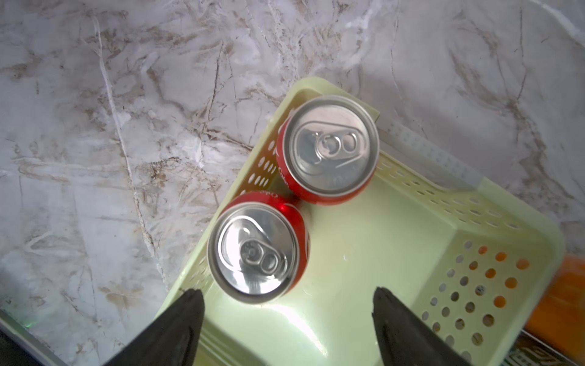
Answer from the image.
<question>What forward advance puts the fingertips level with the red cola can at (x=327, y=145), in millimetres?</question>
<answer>53 millimetres</answer>
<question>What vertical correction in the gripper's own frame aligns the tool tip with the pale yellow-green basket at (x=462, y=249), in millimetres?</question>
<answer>down by 53 millimetres</answer>
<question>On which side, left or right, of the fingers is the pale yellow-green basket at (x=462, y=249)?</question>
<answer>right</answer>
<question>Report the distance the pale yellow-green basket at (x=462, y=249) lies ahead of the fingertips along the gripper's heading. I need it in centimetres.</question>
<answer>8.7 centimetres</answer>
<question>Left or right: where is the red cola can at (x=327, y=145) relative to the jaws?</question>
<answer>right</answer>
